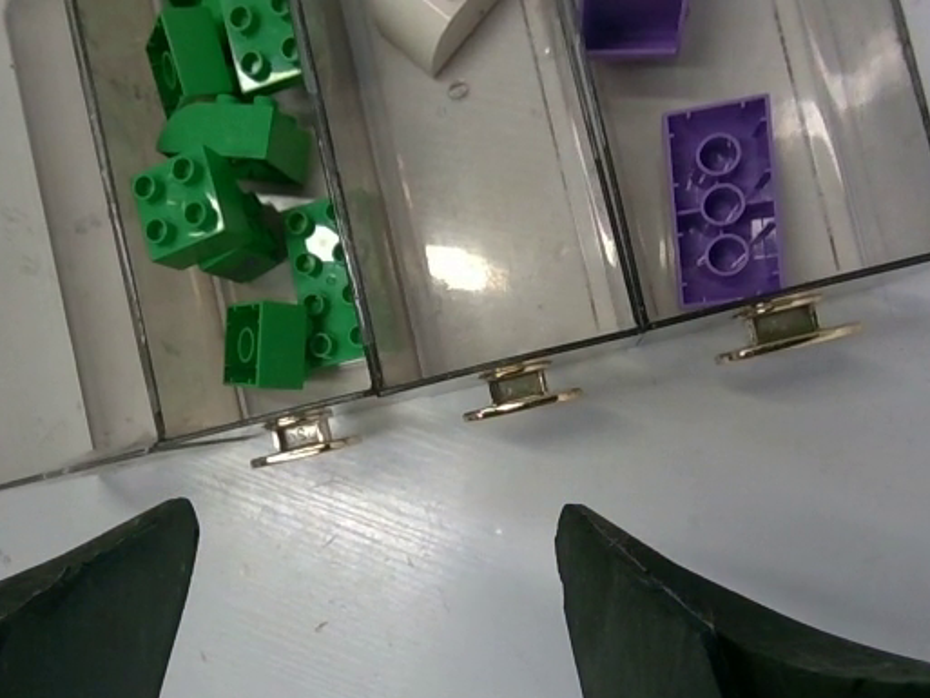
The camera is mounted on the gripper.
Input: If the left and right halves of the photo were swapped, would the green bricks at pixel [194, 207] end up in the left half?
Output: no
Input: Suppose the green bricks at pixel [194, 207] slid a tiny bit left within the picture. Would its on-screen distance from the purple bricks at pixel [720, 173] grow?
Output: yes
